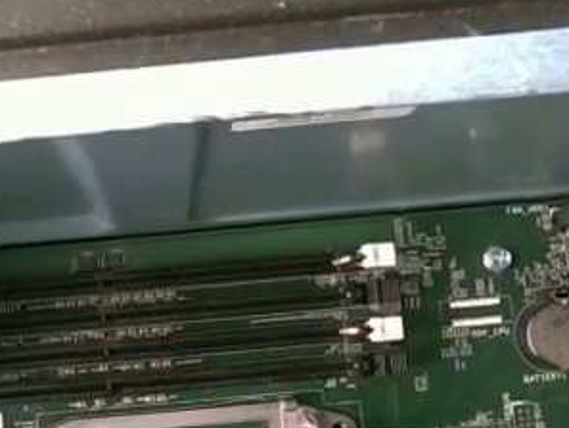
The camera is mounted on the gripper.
Question: What's the camera depth reading for the point at x=41, y=102? Roughly is fine.
Answer: 80 millimeters

Question: From the camera, how far is the point at x=198, y=66? Roughly is fine.
Answer: 83 millimeters

Question: i need the depth for the point at x=556, y=256
Roughly is fine.
Answer: 244 millimeters

